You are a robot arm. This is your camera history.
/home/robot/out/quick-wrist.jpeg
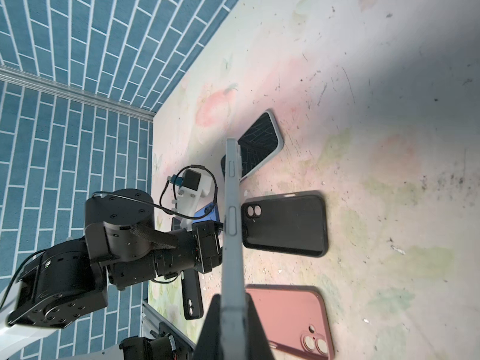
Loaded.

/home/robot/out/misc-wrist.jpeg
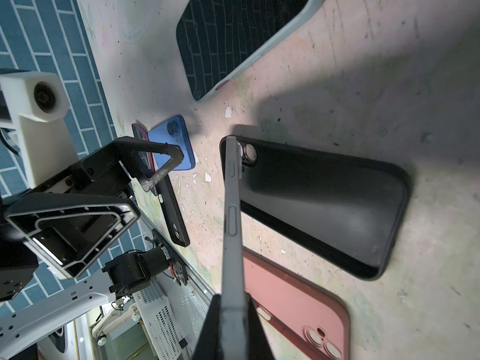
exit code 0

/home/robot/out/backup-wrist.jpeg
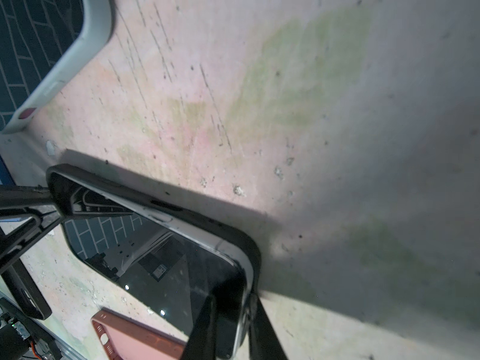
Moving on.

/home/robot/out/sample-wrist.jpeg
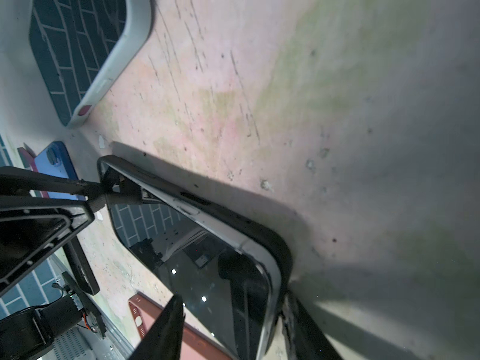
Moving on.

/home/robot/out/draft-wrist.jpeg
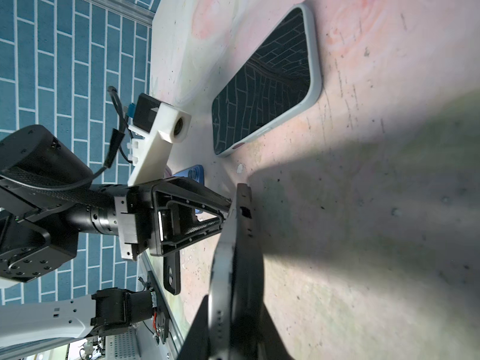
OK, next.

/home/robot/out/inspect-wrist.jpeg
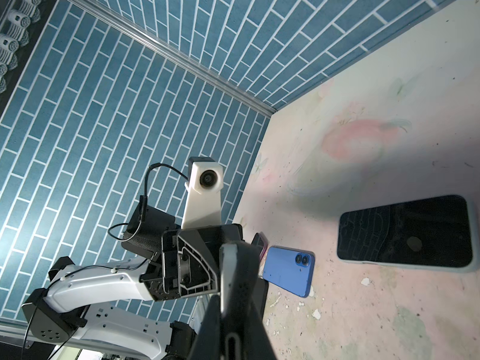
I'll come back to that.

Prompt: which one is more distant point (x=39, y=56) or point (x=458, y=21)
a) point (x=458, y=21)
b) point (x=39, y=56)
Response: b

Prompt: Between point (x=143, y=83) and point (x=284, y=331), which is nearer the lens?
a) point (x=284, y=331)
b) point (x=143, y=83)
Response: a

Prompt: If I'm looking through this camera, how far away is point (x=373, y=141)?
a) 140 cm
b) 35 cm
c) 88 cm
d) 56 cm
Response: b

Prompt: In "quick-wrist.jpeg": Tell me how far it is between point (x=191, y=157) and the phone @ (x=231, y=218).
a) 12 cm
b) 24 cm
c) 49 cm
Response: c

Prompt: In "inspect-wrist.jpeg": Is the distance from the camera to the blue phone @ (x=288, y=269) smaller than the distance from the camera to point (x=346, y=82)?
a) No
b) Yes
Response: b

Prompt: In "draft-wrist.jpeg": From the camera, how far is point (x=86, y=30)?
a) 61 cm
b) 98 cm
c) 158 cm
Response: a

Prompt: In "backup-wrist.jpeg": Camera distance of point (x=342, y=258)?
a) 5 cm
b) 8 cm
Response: b

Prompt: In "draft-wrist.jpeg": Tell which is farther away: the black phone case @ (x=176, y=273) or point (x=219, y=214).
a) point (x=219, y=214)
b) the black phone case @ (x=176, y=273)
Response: b

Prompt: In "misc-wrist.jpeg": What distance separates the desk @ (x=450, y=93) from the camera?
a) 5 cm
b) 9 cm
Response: b

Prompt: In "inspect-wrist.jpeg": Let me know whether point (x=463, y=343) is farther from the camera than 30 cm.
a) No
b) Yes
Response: a

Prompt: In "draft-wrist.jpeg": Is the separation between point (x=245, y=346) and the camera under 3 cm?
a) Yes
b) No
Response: b

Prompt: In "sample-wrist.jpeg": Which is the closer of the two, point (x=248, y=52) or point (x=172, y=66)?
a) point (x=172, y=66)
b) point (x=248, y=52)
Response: b

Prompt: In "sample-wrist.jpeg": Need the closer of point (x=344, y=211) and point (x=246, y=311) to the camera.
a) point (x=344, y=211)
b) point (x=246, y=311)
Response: a

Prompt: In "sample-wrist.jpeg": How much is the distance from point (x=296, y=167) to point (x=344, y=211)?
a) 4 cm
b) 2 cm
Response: b

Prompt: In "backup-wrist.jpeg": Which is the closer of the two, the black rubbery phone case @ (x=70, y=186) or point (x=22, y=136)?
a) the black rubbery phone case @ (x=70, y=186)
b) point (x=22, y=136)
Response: a

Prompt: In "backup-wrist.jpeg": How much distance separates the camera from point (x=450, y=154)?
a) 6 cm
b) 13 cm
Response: a

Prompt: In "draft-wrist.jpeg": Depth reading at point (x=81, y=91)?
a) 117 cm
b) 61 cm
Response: b

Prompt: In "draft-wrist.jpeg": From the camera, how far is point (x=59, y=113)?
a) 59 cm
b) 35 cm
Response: a

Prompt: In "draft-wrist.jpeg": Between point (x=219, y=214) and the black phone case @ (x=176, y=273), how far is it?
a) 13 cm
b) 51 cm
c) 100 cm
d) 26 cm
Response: d

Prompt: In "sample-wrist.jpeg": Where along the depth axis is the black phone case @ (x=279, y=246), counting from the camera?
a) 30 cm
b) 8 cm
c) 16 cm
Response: b

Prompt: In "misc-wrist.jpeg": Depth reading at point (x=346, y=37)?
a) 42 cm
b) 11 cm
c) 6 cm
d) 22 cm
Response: b

